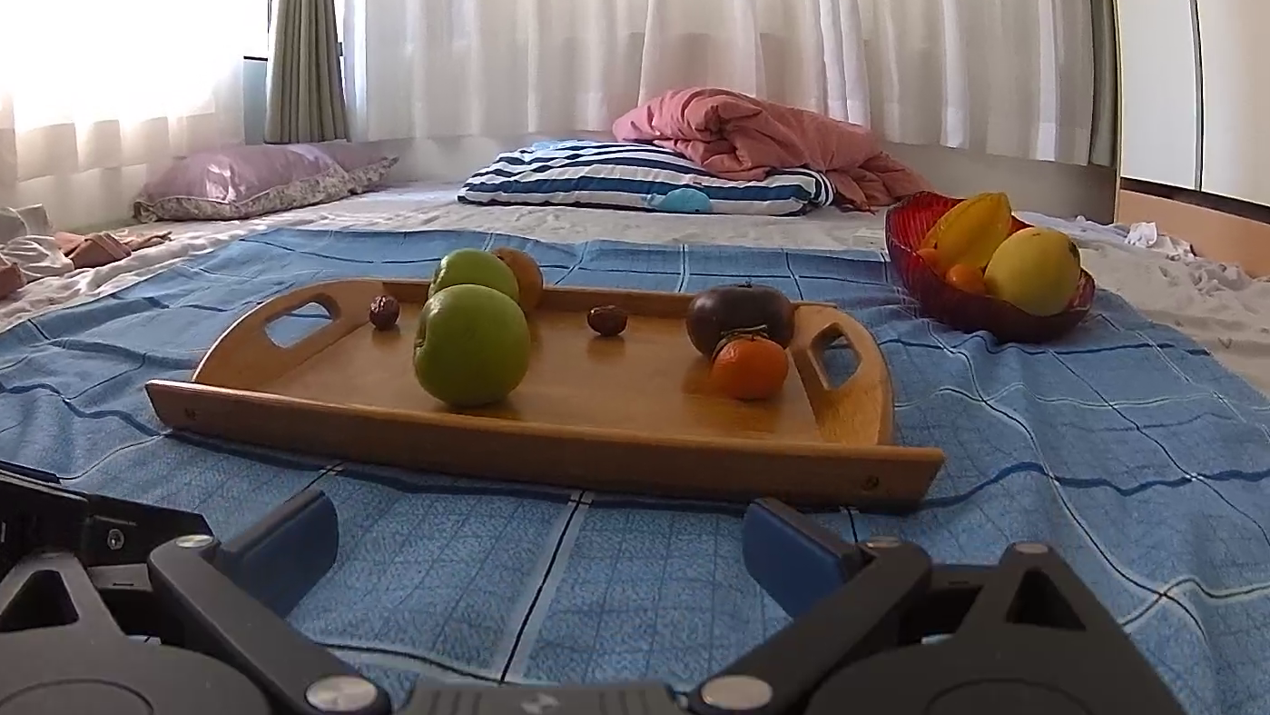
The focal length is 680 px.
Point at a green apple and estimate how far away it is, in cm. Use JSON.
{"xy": [471, 342], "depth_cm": 31.6}
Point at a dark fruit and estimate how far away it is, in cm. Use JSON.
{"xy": [719, 312], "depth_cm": 38.0}
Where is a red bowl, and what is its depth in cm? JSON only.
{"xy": [910, 218], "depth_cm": 59.4}
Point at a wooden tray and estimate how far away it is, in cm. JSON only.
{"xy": [300, 402], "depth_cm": 29.5}
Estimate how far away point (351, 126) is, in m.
1.902
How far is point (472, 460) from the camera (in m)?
0.281
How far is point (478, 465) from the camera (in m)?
0.281
